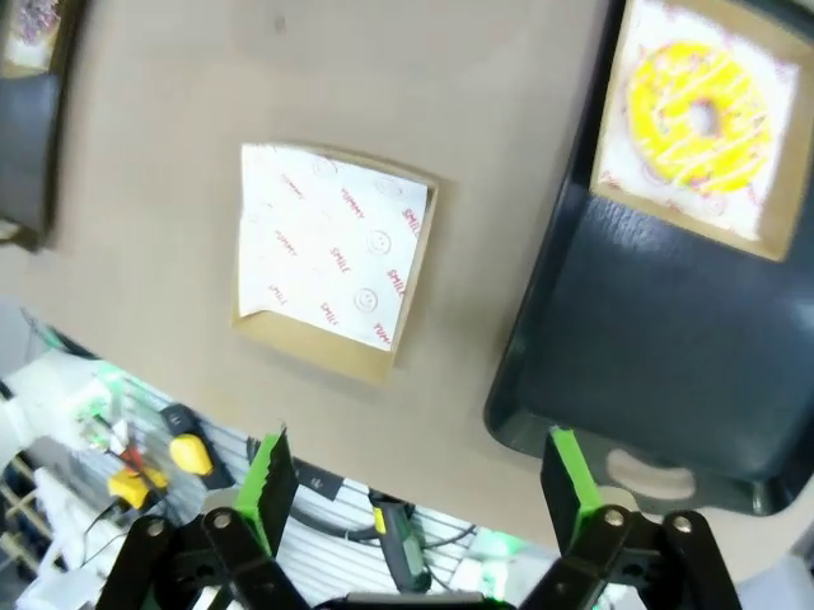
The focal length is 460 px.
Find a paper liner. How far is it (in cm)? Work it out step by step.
Location: (335, 262)
Opposite edges: (241, 224), (410, 266)
Apparent size = sqrt((410 - 241)^2 + (266 - 224)^2) = 174 px
True size ≈ 12.3 cm
Depth = focal length * true size / apparent size = 460 * 12.3 / 174 = 32.5 cm
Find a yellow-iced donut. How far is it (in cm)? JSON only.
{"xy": [700, 116], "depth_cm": 20.4}
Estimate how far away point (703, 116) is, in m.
0.203
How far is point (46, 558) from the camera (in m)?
0.736
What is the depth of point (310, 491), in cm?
60.5
